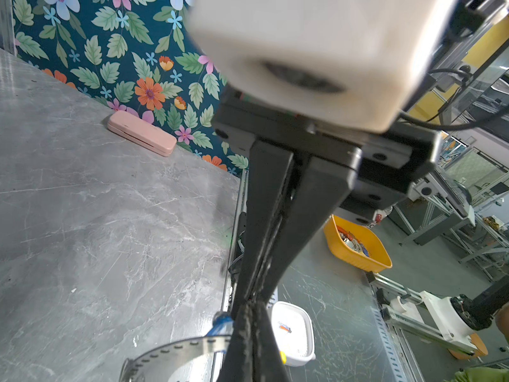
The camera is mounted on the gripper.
Which side of the yellow bin at (x=375, y=263) do I nudge, right or left, so it ends up farther from the middle of the image?
left
Starting from the middle of the photo, should the arm slide right or left to touch the pink case at (x=129, y=126)?
left
